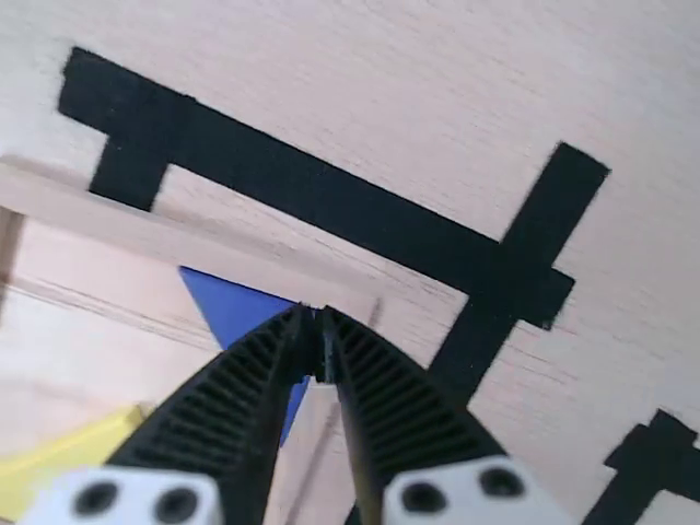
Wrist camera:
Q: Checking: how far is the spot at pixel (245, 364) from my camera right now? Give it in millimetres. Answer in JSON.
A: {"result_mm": 107}
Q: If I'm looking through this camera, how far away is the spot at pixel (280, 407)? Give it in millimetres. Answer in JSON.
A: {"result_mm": 109}
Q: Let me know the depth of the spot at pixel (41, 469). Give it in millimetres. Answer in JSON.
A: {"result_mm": 162}
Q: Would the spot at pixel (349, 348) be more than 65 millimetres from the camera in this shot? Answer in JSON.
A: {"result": true}
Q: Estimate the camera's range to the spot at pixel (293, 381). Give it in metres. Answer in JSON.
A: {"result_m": 0.120}
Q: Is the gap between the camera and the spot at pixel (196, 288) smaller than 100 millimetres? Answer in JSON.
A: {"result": false}
